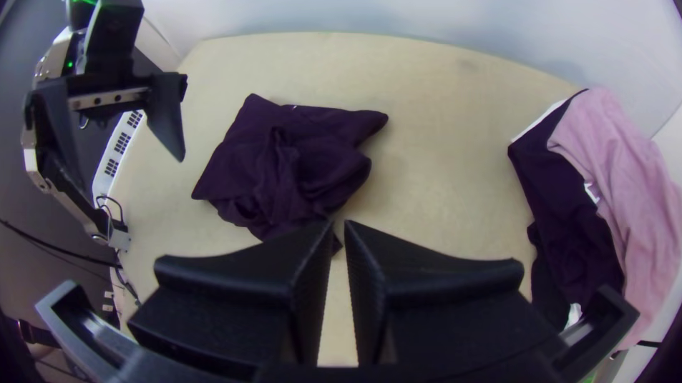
Is the spot at [269, 31] more remote from the camera than the spot at [415, 154]? Yes or no?
yes

Which one is closer to the lens, the spot at [250, 44] or the spot at [335, 148], in this image? Reply in plain English.
Comparing how far the spot at [250, 44] and the spot at [335, 148] are from the camera, the nearer is the spot at [335, 148].

At what distance from the camera does the spot at [200, 128] appear? Reply in plain English.
The z-distance from the camera to the spot at [200, 128] is 48.2 centimeters.

If I'm looking through this camera, how far away is the spot at [136, 191]? Reply in plain English.
In this image, the depth of the spot at [136, 191] is roughly 51.6 centimeters.

what depth is the spot at [318, 42] at
Reply in plain English.
The estimated depth of the spot at [318, 42] from the camera is 44.5 centimeters.

